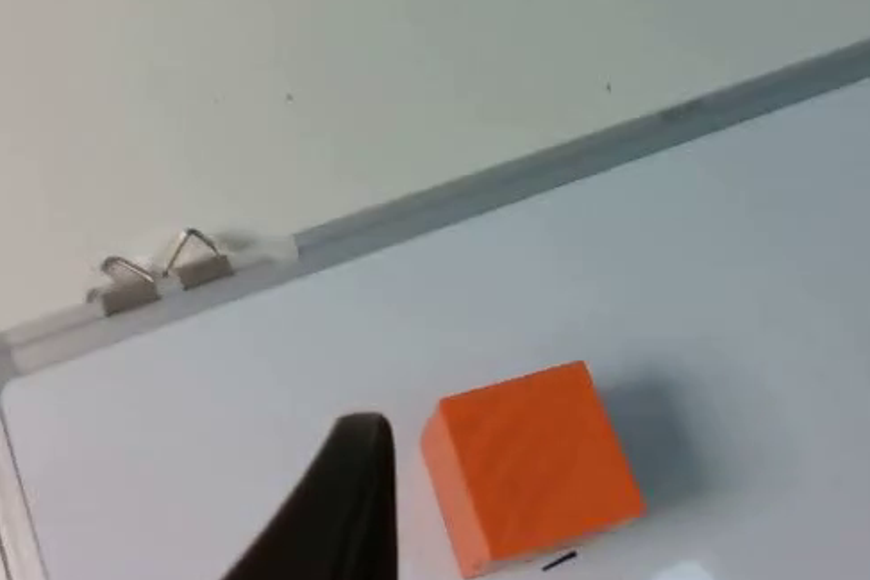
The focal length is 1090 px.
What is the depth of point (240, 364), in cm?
38.0
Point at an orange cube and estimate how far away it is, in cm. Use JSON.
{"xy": [529, 468], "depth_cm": 32.2}
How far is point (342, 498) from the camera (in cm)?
9.2
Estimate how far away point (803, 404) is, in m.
0.40
